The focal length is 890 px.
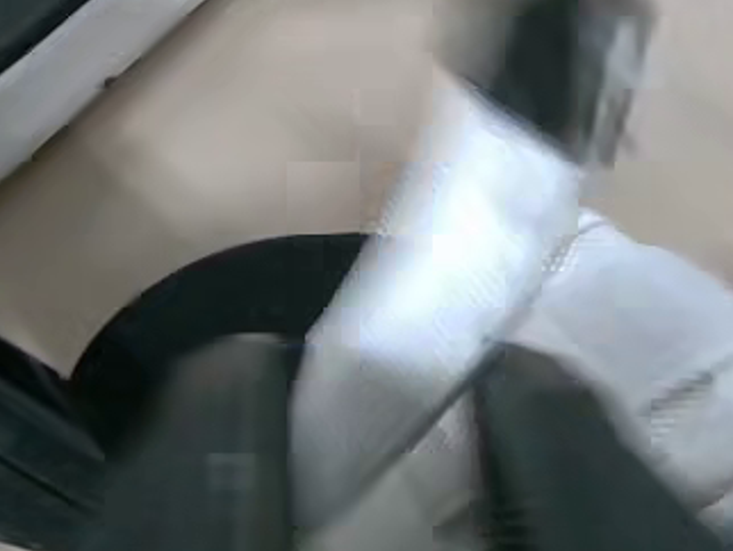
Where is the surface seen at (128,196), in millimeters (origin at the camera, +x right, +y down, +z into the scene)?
(-69, -22, 253)

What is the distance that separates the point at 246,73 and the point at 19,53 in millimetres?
67

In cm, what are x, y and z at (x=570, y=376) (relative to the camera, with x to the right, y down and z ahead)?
(1.7, 0.9, 7.7)

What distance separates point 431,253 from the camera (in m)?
0.079

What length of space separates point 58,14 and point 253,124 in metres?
0.061

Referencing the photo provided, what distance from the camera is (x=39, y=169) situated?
270mm

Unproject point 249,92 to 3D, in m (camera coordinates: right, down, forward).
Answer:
(-0.035, -0.054, 0.262)

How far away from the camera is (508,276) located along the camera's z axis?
0.079 meters

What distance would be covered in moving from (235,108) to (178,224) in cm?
4.2

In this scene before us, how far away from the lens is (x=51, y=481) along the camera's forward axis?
0.477ft

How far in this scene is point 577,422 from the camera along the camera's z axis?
72mm

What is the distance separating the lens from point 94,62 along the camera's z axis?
245mm

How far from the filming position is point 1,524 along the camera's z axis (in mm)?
148

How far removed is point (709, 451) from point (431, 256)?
0.121ft

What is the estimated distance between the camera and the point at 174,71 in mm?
275

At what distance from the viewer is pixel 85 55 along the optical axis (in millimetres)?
242
